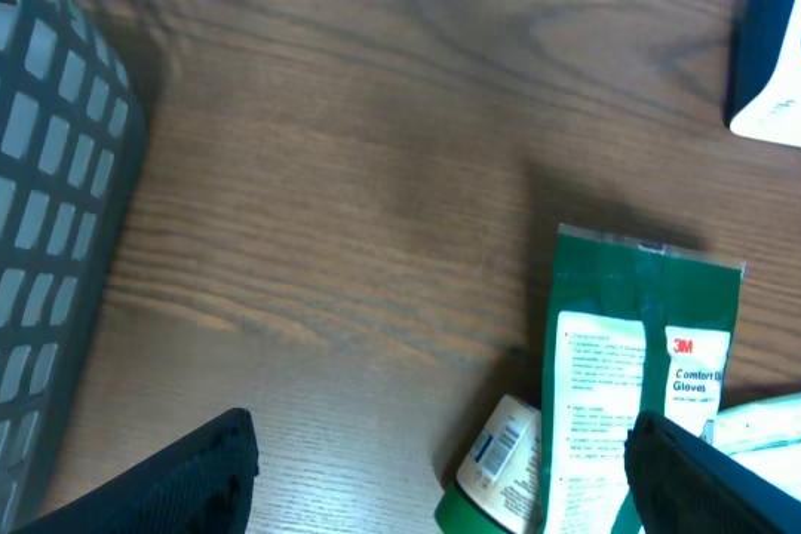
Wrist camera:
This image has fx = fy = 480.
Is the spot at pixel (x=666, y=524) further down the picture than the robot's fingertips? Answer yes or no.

Yes.

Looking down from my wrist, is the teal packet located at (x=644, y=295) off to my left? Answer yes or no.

No.

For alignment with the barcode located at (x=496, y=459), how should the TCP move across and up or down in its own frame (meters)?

Right 0.032 meters, then down 0.135 meters.

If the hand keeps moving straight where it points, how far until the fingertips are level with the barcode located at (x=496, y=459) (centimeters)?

11.7 centimeters.

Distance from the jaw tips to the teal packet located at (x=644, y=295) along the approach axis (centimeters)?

15.8 centimeters.

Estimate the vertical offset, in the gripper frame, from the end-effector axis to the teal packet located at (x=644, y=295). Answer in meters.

Down 0.057 meters.

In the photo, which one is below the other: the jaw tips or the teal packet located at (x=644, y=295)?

The jaw tips.

